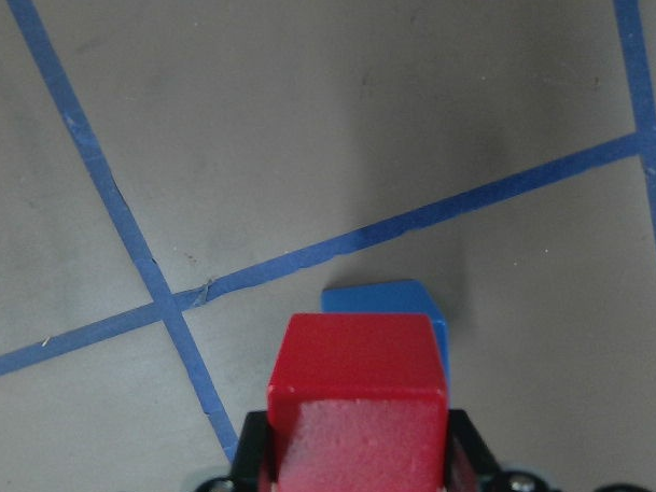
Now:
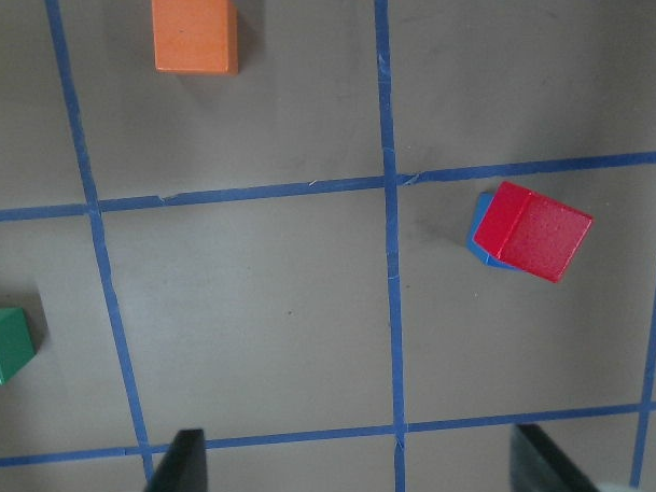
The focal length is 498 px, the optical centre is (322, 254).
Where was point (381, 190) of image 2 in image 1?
[159, 324]
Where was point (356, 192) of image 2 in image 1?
[119, 337]
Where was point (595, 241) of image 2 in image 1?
[545, 314]
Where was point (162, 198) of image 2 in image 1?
out of view
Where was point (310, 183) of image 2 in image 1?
[43, 343]
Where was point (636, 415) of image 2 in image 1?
out of view
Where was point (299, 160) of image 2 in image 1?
[13, 313]
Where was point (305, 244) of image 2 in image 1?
[75, 432]
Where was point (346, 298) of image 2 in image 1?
out of view
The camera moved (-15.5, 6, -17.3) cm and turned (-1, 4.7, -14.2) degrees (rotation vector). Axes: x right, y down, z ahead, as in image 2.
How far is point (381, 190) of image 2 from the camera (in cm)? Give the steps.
Same point in image 1: (159, 324)
Lens distortion: small
Without the rotation = (159, 324) rotated by (1, -4.7, 14.2) degrees = (101, 269)
Disparity in x = 101 - 381 = -280 px
Pixels from centre = 101 - 322 = -221 px
Depth = (focal length · move right - pixels from centre · move ahead) / disparity = (498 · (-15.5) - (-221) · (-17.3)) / (-280) = (-7719 - 3823.3) / (-280) = -11542.3 / (-280) = 41.2 cm
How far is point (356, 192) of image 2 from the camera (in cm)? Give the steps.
Same point in image 1: (119, 337)
Lens distortion: small
Without the rotation = (119, 337) rotated by (1, -4.7, 14.2) degrees = (57, 272)
Disparity in x = 57 - 356 = -299 px
Pixels from centre = 57 - 322 = -265 px
Depth = (focal length · move right - pixels from centre · move ahead) / disparity = (498 · (-15.5) - (-265) · (-17.3)) / (-299) = (-7719 - 4584.5) / (-299) = -12303.5 / (-299) = 41.1 cm
